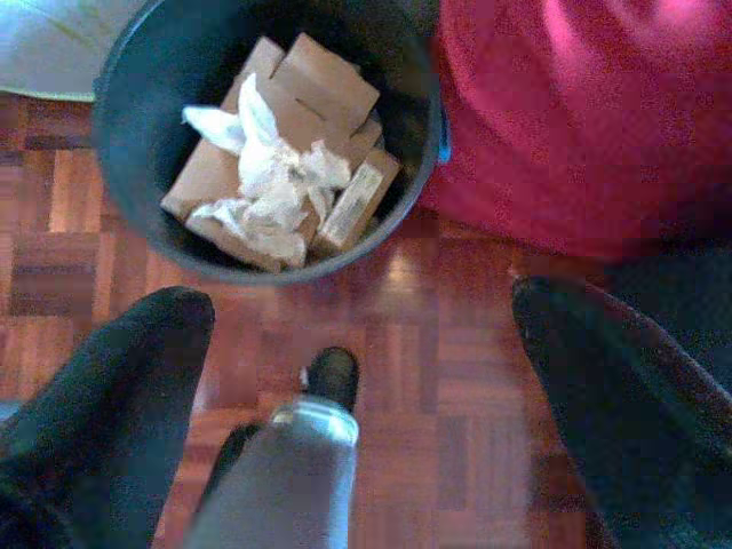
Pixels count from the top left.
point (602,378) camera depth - 2.9 in.
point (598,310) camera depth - 3.0 in.
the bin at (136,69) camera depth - 17.2 in.
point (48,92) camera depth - 27.3 in.
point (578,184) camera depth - 18.2 in.
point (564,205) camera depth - 20.0 in.
